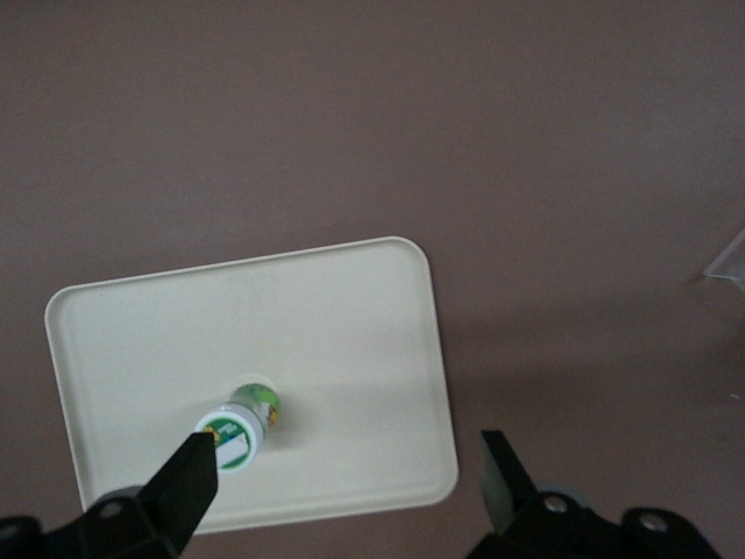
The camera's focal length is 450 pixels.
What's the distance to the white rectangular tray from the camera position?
around 440 mm

